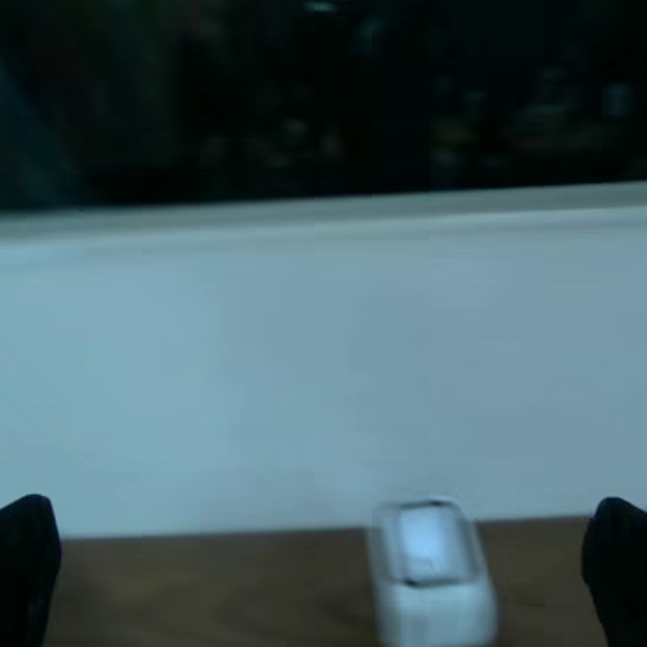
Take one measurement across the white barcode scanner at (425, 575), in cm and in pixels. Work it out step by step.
Actual size ≈ 10.6 cm
Edge pixels: (374, 581), (487, 568)
Size in pixels = √((487 - 374)² + (581 - 568)²) = 114 px
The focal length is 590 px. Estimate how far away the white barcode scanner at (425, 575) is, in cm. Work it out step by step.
Distance from the camera = focal length · actual size / size in pixels = 590 · 10.6 / 114 = 54.9 cm
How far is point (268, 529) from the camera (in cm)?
68.1
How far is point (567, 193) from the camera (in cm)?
53.4
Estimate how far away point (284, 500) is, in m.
0.66
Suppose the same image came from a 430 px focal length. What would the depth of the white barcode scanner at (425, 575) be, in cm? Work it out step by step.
Distance from the camera = focal length · actual size / size in pixels = 430 · 10.6 / 114 = 40.0 cm
